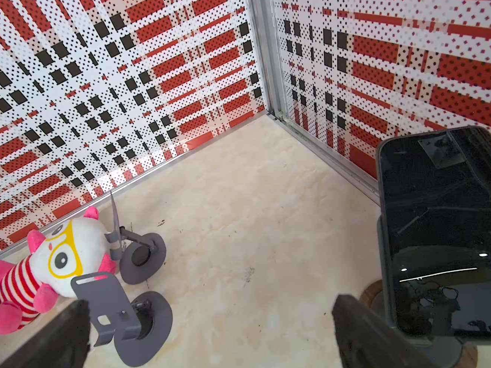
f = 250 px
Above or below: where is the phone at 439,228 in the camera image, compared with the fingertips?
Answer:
Above
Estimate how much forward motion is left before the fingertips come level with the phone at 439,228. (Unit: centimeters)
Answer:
About 8.6 cm
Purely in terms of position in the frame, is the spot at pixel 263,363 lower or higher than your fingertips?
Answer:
Lower
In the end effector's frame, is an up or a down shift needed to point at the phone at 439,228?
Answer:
Down
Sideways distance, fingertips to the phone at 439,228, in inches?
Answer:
Right: 6.7 in
